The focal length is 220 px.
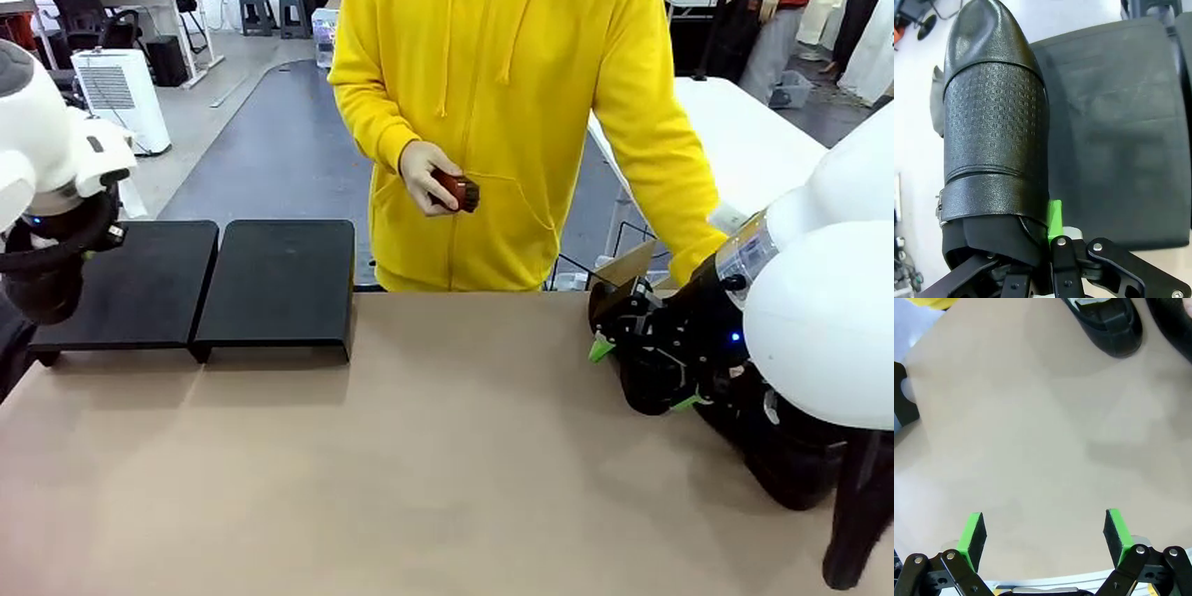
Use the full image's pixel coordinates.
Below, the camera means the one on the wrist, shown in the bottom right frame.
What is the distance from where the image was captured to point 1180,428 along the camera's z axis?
0.269m

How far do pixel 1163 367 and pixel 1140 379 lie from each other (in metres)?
0.038

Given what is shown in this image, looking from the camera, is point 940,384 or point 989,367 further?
point 940,384

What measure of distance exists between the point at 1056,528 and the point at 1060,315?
0.349m

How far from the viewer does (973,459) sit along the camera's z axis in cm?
41.5

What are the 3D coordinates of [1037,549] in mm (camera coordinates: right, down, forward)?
(-10, 190, 389)

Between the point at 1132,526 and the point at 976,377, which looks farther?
the point at 976,377

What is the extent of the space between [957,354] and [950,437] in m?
0.167

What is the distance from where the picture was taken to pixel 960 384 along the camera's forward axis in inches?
15.84

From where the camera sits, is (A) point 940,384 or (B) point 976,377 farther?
(A) point 940,384

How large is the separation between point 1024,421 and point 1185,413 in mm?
244

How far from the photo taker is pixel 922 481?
0.494 metres

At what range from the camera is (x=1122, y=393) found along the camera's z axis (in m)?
0.295

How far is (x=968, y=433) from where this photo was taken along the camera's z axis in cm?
41.0

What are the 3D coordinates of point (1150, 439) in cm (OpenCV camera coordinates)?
(14.9, -1.1, 28.9)

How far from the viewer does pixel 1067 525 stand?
358 millimetres

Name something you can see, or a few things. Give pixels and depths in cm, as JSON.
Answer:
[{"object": "table", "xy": [1029, 422], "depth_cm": 35.8}]

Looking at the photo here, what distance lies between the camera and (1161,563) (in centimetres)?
8.2
